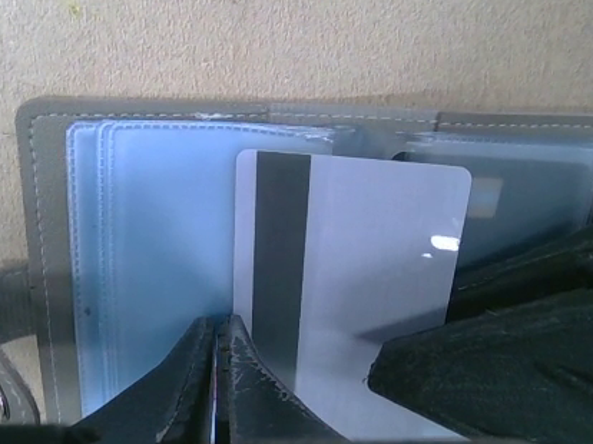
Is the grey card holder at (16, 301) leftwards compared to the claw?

yes

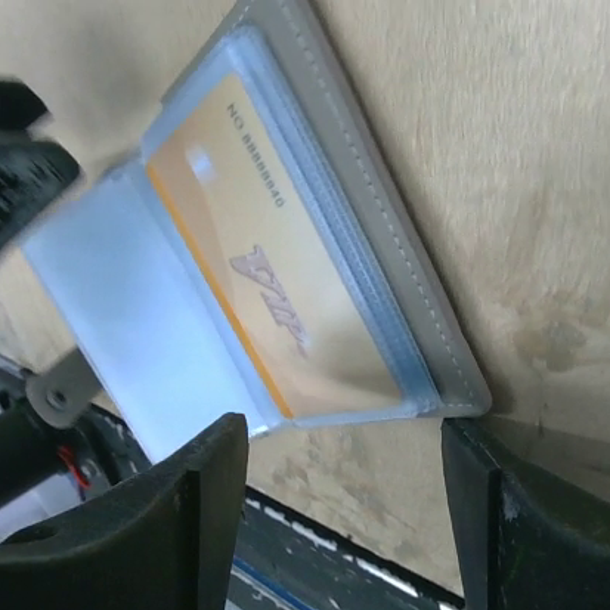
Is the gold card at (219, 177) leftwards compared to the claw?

yes

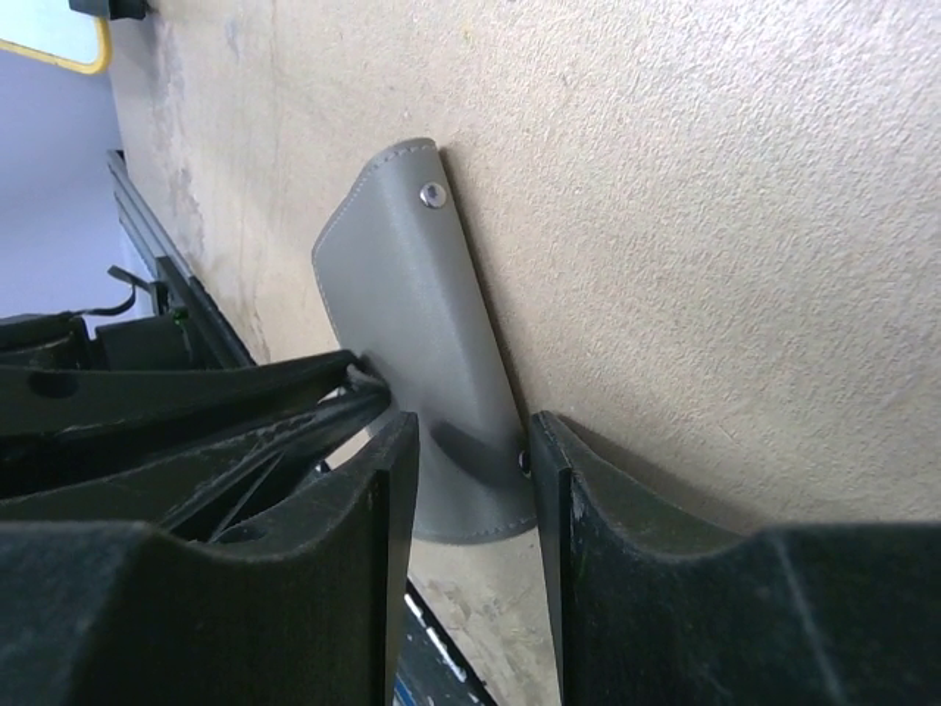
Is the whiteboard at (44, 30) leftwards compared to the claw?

yes

